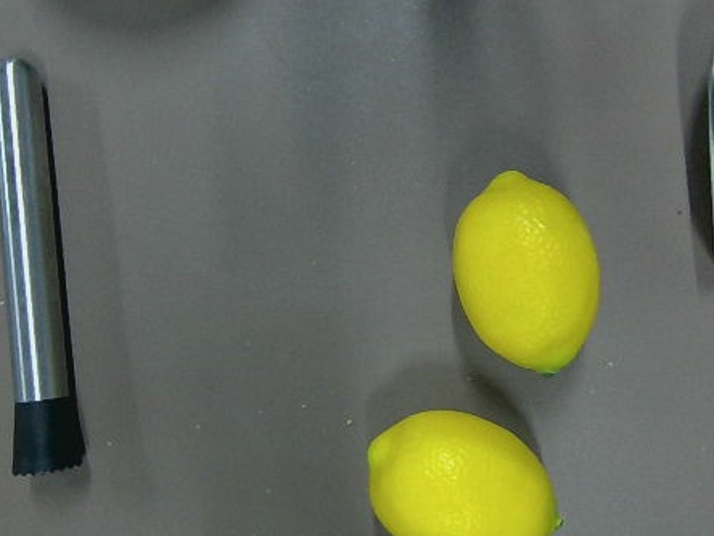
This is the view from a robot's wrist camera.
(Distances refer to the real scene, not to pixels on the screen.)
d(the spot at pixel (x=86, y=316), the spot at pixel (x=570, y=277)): 24.3 cm.
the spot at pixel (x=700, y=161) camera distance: 37.0 cm.
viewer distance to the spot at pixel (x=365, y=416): 37.4 cm.
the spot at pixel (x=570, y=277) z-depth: 31.3 cm.
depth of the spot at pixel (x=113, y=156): 39.3 cm.
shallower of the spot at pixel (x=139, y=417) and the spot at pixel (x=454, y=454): The spot at pixel (x=454, y=454).
